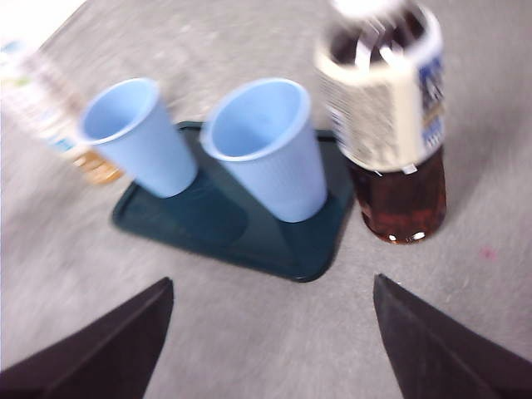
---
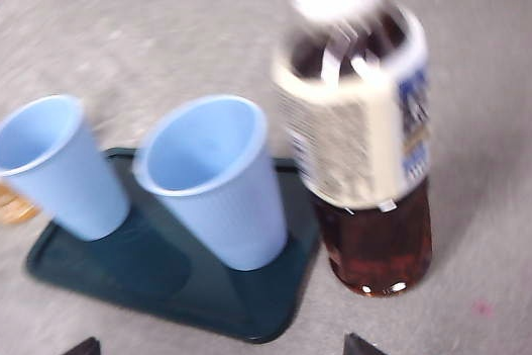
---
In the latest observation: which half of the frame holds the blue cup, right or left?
Left

